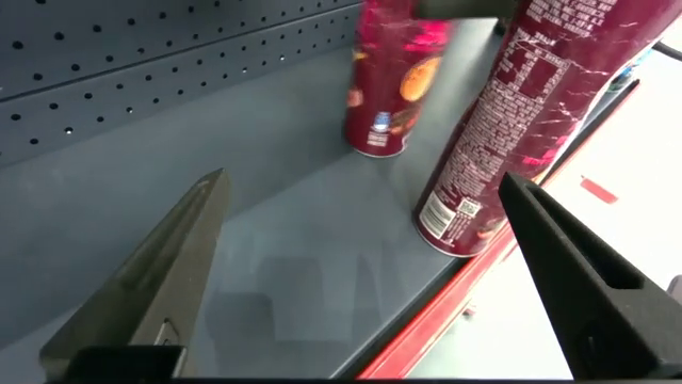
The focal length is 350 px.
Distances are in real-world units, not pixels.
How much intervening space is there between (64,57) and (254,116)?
148 mm

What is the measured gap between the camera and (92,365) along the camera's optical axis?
6.2 cm

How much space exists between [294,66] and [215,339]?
1.041 feet

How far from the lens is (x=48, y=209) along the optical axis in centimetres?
24.9

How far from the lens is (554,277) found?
3.68 inches

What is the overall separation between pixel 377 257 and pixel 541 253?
0.158 metres

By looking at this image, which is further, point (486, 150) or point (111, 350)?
point (486, 150)

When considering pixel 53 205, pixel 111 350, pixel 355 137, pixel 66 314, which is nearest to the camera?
pixel 111 350

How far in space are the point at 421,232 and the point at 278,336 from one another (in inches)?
5.02

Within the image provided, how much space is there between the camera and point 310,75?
0.403m

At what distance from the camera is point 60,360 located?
6.3 cm

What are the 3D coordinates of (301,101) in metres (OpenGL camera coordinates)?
(-0.041, 0.102, -0.366)

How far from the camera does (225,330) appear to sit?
0.210m

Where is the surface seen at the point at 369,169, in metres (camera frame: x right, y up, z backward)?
(0.026, 0.027, -0.308)

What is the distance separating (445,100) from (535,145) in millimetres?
220

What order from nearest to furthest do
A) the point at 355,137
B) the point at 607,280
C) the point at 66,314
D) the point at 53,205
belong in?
the point at 607,280, the point at 66,314, the point at 53,205, the point at 355,137

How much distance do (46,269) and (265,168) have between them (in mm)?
160

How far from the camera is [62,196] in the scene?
257 mm

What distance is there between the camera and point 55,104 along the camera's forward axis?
271 mm

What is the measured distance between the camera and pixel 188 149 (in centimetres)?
30.3

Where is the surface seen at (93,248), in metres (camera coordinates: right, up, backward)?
(-0.164, -0.032, -0.233)

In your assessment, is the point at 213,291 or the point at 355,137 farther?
the point at 355,137

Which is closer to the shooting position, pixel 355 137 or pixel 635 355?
pixel 635 355
